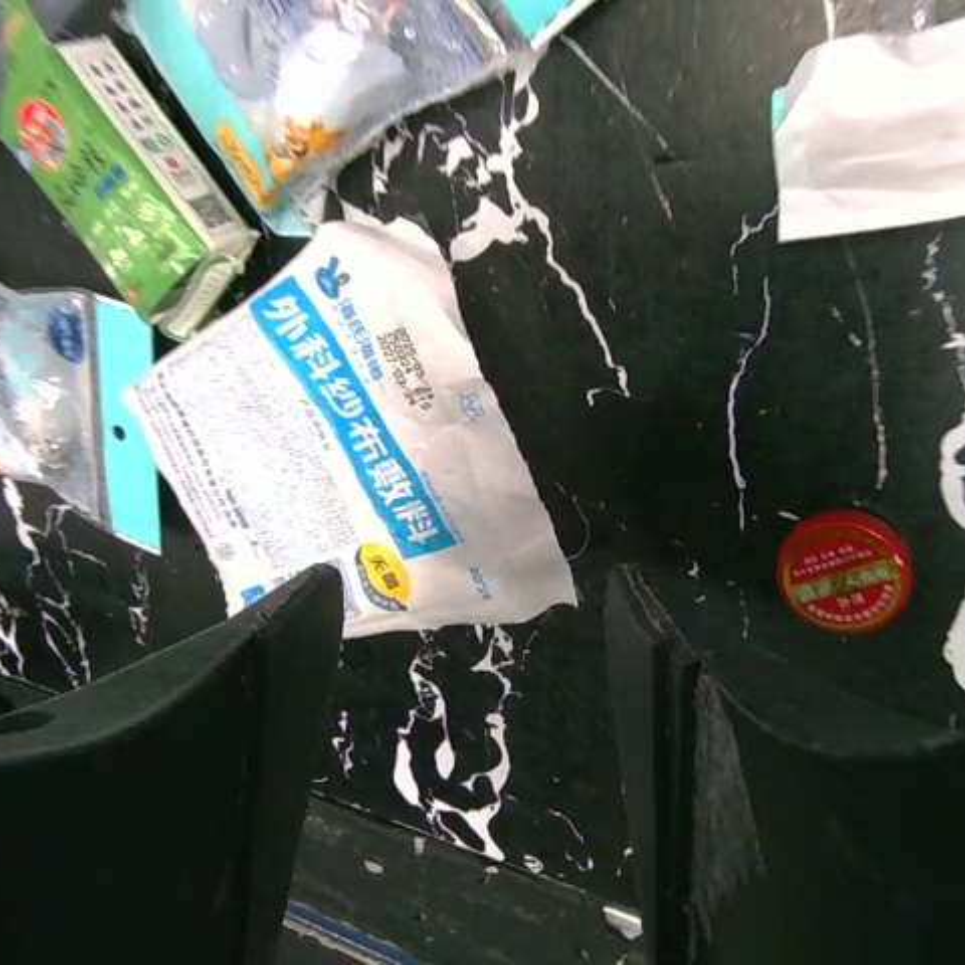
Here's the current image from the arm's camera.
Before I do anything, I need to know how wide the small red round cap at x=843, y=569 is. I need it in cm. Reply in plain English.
A gripper closing on the small red round cap at x=843, y=569 needs an opening of about 2.6 cm.
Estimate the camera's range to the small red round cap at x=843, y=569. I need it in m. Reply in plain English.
In camera coordinates, the small red round cap at x=843, y=569 has a depth of 0.161 m.
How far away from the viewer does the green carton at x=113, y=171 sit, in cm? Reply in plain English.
The green carton at x=113, y=171 is at a depth of 18.0 cm.
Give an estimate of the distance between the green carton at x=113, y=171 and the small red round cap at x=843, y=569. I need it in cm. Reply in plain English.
The real-world distance between the green carton at x=113, y=171 and the small red round cap at x=843, y=569 is approximately 18.4 cm.
